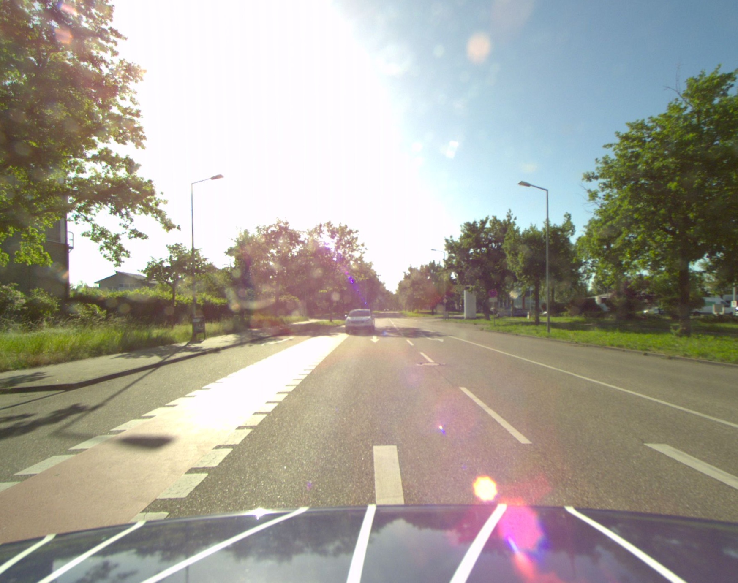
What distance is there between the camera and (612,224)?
13.6 meters

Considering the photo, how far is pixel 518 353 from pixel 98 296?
2568 centimetres

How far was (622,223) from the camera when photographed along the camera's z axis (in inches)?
535

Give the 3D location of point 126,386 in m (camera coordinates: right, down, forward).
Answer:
(-5.77, 2.28, 9.11)

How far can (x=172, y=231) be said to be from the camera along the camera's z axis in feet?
52.5

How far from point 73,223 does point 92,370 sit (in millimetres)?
6745

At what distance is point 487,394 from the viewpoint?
285 inches

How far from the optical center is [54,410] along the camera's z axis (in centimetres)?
707

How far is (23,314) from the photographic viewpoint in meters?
22.3

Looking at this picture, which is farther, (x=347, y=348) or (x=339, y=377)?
(x=347, y=348)

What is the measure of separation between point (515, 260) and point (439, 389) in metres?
22.4

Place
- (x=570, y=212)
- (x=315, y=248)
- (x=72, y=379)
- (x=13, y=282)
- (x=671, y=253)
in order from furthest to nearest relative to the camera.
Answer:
(x=315, y=248) > (x=570, y=212) > (x=13, y=282) > (x=671, y=253) > (x=72, y=379)

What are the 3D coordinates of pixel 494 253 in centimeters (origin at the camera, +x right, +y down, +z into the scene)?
(1165, -342, 3581)

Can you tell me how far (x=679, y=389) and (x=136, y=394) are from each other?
1153 centimetres

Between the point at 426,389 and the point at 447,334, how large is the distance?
17420mm

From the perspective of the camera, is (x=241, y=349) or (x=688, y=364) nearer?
(x=688, y=364)

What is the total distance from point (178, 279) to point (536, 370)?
67.0 feet

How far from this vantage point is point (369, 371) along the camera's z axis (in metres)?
10.2

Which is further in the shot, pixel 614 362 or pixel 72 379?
pixel 614 362

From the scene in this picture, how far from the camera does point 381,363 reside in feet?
38.1

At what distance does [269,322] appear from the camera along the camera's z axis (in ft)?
115

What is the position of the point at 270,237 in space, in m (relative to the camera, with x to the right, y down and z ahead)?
(-11.51, -6.25, 45.80)

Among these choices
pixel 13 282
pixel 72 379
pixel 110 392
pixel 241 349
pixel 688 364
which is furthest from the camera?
pixel 13 282
